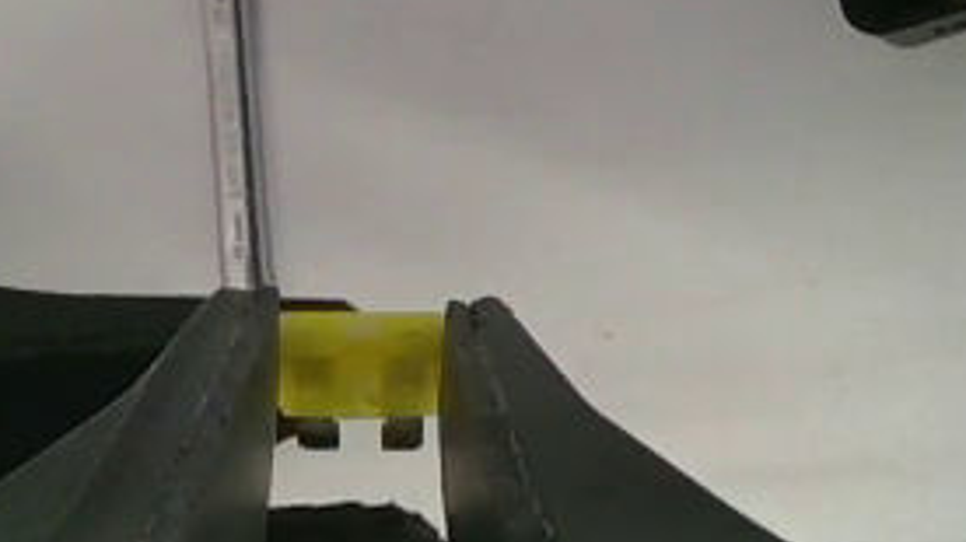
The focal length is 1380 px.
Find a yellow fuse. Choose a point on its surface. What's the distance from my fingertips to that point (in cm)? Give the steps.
Where the fingertips would meet: pixel (332, 326), depth ≈ 14.9 cm
Yellow fuse: pixel (362, 354), depth ≈ 14.4 cm
Ahead = object depth − fingertip depth = 14.4 − 14.9 = -0.5 cm
Right of the fingertips ≈ 0.3 cm
Down from the fingertips ≈ 0.2 cm
Straight-line distance = √(ahead² + right² + down²) = √((-0.5)² + 0.3² + 0.2²) = 0.6 cm
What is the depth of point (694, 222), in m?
0.307
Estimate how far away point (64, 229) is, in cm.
40.3
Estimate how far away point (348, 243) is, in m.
0.352
